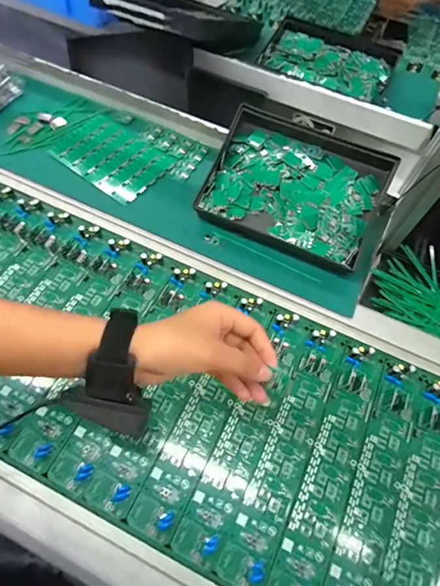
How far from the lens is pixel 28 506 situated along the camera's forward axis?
0.35 m

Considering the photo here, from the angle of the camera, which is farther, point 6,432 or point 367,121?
point 367,121

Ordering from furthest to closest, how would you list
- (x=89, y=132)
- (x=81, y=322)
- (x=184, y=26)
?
(x=89, y=132) > (x=184, y=26) > (x=81, y=322)

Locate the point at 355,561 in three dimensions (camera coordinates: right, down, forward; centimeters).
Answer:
(13.0, 25.8, 36.0)

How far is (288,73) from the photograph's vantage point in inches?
25.18

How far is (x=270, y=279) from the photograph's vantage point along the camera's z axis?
0.51 m

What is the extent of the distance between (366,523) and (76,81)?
73.9 cm

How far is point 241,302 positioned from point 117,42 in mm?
511

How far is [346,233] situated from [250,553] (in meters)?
0.38

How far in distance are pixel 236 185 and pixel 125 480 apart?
1.270 feet

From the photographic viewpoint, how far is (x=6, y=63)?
0.63 m

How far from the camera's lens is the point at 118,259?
502 millimetres

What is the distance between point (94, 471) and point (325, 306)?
33.0cm

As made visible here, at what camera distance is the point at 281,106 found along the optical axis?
2.116 feet

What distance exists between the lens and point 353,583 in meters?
0.35

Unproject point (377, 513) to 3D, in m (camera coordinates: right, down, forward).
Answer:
(0.160, 0.225, 0.380)

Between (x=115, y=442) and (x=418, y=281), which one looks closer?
(x=115, y=442)

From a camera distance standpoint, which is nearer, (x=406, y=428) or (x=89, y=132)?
(x=406, y=428)

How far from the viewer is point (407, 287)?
59.7 cm

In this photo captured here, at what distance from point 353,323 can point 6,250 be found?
46.6cm

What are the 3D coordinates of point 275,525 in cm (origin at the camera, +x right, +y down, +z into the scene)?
(5.5, 23.0, 37.0)

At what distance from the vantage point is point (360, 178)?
1.697 feet

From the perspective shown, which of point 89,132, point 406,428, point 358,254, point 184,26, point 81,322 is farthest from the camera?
point 89,132
